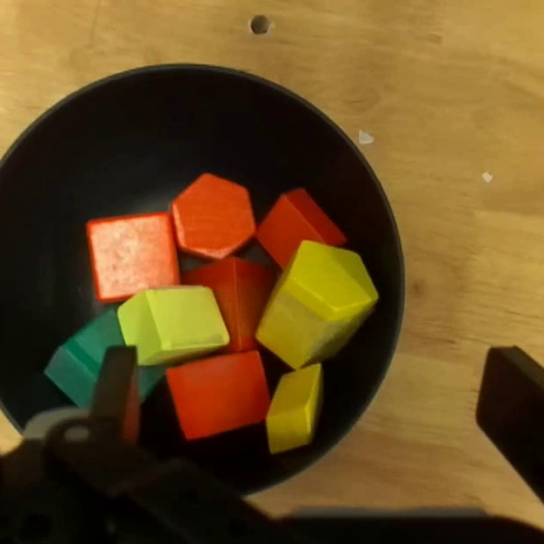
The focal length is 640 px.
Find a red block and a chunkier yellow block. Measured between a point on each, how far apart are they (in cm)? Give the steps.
Red block: at (216, 385), depth ≈ 26.9 cm
Chunkier yellow block: at (169, 318), depth ≈ 25.9 cm
Gap across the image ≈ 3.4 cm
Depth gap = 26.9 - 25.9 = 1.0 cm
Distance = sqrt(gap across the image^2 + depth gap^2) = sqrt(3.4^2 + 1.0^2) = 3.5 cm
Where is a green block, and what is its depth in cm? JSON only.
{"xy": [73, 368], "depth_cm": 27.0}
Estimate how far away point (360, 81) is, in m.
0.316
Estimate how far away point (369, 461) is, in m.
0.312
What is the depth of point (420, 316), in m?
0.313
